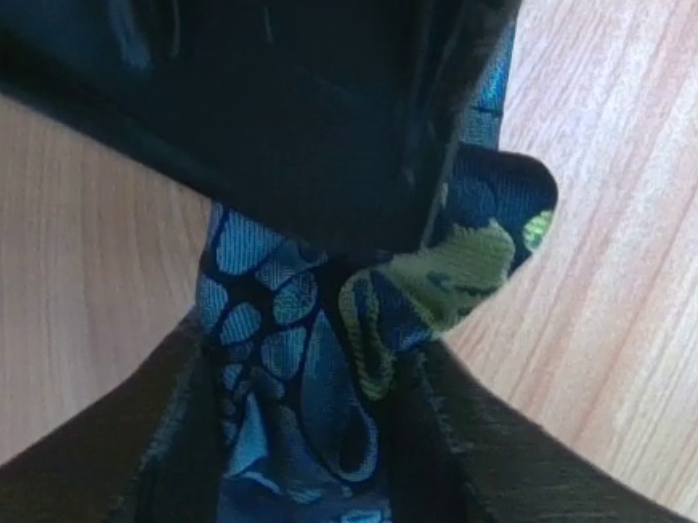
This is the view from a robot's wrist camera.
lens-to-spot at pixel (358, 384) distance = 14 centimeters
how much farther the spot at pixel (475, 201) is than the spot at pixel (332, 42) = 5 centimeters
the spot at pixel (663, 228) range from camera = 16 centimeters
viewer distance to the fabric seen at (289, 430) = 14 centimeters
